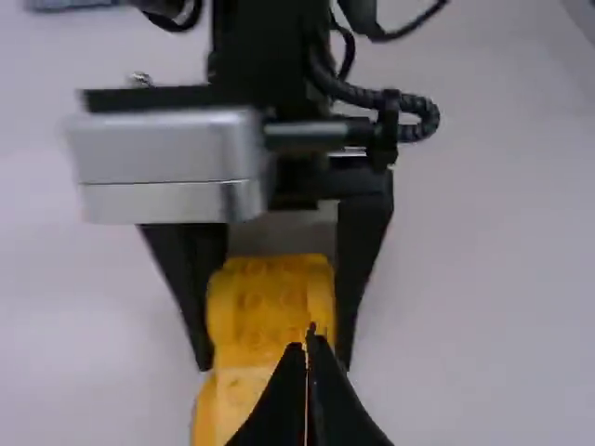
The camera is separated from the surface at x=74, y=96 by 0.286 metres.
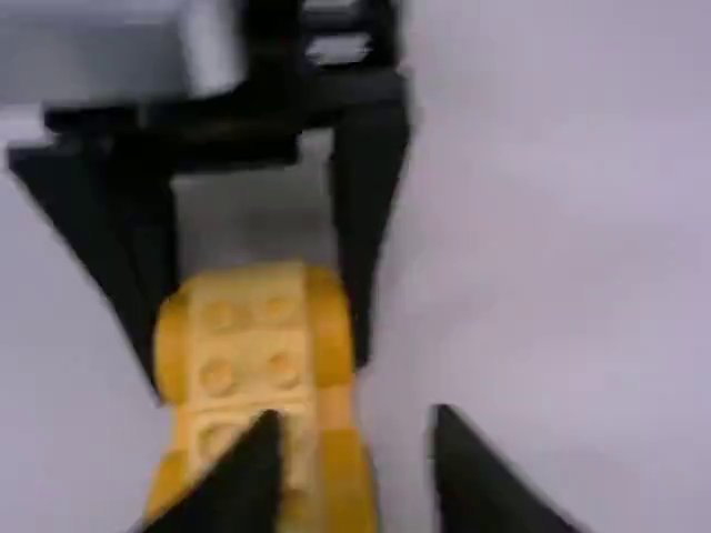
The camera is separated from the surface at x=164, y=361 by 0.121 metres.
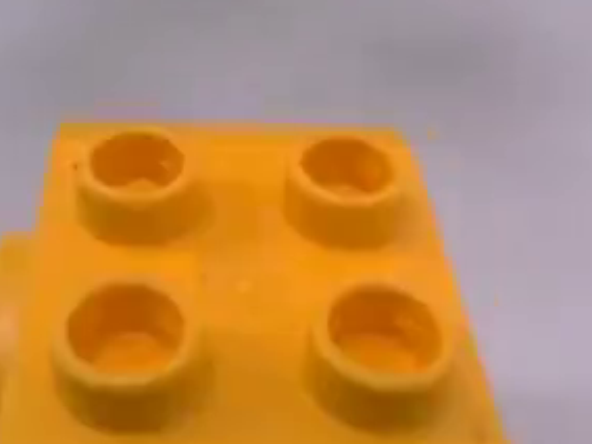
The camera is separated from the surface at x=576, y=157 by 0.213 metres.
